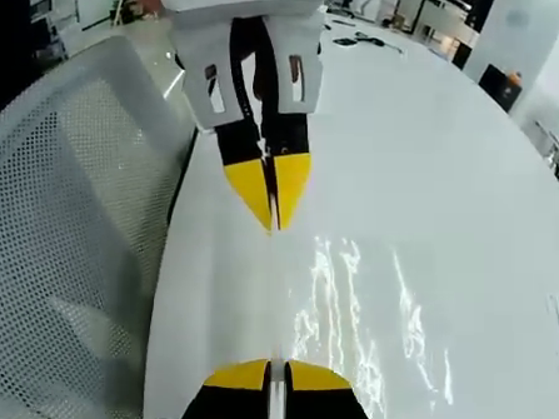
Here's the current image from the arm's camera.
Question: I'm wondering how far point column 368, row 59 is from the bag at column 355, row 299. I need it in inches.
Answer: My estimate is 27.9 inches.

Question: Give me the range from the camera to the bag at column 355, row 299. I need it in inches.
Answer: Roughly 8.2 inches from the viewpoint.

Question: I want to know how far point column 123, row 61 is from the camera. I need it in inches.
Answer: Roughly 8.3 inches from the viewpoint.

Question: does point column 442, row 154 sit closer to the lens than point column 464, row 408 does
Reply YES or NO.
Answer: NO

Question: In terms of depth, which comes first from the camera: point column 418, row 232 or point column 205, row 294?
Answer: Point column 205, row 294.

